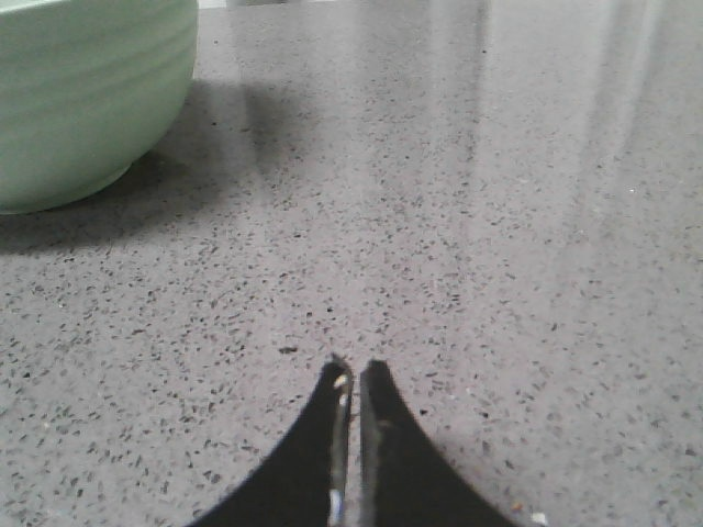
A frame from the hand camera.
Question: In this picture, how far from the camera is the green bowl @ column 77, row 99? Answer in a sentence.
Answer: The green bowl @ column 77, row 99 lies at roughly 20.0 centimeters from the camera.

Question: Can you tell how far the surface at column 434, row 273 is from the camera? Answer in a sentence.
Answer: Relative to the camera, the surface at column 434, row 273 sits at a depth of 20.5 centimeters.

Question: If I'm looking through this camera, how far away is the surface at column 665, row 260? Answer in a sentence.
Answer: Seen from the camera, the surface at column 665, row 260 lies at a depth of 20.5 centimeters.

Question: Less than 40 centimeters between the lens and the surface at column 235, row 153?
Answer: yes

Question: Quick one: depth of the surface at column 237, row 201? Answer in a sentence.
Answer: The estimated depth of the surface at column 237, row 201 from the camera is 25.5 centimeters.

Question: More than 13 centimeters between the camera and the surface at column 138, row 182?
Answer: yes

